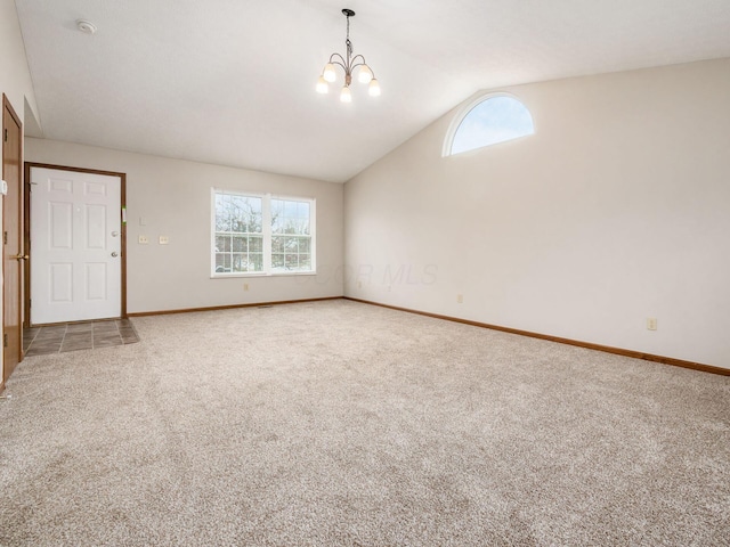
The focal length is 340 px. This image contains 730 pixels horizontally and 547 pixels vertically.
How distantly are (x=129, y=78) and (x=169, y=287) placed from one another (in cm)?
290

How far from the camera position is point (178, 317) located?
199 inches

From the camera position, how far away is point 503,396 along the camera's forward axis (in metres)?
2.34

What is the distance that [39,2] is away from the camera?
265 centimetres

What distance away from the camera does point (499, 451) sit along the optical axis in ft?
5.50

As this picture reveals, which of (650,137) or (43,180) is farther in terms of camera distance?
(43,180)

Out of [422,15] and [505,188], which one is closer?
[422,15]

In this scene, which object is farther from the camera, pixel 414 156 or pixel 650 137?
pixel 414 156

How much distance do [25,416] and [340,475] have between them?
193 centimetres

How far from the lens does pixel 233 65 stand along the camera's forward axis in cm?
353

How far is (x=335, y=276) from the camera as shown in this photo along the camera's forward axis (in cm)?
718

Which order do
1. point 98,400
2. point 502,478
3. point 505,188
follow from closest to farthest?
1. point 502,478
2. point 98,400
3. point 505,188

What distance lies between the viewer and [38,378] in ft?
8.45

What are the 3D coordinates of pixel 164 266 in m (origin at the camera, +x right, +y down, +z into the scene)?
(-3.06, -0.11, 5.26)

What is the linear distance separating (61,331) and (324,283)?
407 centimetres

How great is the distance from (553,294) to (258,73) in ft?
13.2

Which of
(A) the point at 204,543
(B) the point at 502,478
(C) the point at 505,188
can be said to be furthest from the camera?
(C) the point at 505,188

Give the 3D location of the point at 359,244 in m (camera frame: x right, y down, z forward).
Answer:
(-0.10, -0.57, 6.74)

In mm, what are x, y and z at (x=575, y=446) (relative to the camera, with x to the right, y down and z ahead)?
(1058, 869, 1733)

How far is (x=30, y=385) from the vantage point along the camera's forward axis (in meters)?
2.44

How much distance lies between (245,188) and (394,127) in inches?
108

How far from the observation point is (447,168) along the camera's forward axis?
493 centimetres

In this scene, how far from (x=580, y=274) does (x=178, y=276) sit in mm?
5466
